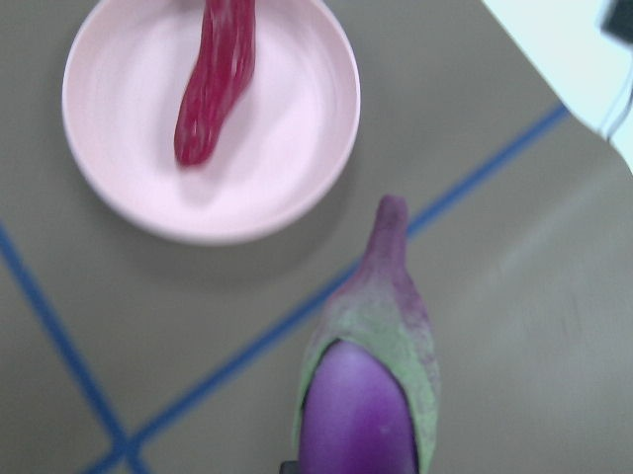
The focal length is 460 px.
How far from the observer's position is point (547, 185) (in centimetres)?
34.7

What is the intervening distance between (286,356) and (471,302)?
5.34 inches

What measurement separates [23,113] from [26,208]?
71 millimetres

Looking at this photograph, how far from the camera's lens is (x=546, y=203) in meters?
0.344

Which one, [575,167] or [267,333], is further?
[575,167]

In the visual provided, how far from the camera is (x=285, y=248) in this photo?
0.321 metres

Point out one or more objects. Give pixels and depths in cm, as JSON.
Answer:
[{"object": "eggplant", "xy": [371, 396], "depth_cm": 11.5}]

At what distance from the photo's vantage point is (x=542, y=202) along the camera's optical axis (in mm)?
344

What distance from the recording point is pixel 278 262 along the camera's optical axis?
0.319 metres

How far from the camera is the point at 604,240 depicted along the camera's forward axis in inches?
13.51

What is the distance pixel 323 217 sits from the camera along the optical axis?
328 millimetres

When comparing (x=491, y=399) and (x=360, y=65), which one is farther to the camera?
(x=360, y=65)

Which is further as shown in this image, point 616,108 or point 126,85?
point 616,108

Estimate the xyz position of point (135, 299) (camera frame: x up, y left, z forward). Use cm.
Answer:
(-4.1, 12.2, 30.8)

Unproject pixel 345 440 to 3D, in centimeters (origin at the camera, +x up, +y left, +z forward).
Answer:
(-4.9, -0.7, 11.2)

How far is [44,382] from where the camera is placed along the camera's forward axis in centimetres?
29.5

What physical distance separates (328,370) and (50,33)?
0.349 metres

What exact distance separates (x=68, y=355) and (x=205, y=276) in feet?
0.330
